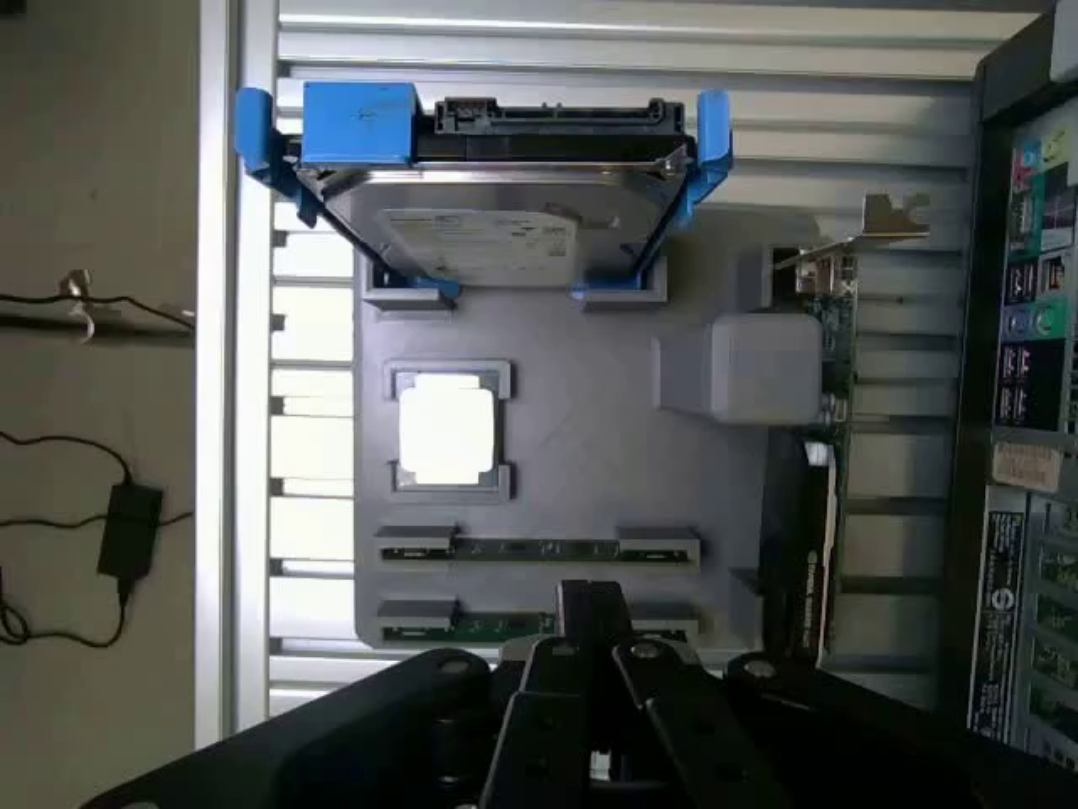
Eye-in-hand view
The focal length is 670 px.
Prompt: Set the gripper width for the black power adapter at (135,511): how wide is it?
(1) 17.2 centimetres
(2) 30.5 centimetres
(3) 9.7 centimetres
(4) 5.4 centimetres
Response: 3

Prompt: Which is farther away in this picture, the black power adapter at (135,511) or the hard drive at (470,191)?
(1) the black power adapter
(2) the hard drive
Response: 1

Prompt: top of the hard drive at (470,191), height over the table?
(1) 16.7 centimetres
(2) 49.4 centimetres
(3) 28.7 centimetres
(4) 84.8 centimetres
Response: 1

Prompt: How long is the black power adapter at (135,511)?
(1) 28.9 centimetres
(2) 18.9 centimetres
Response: 2

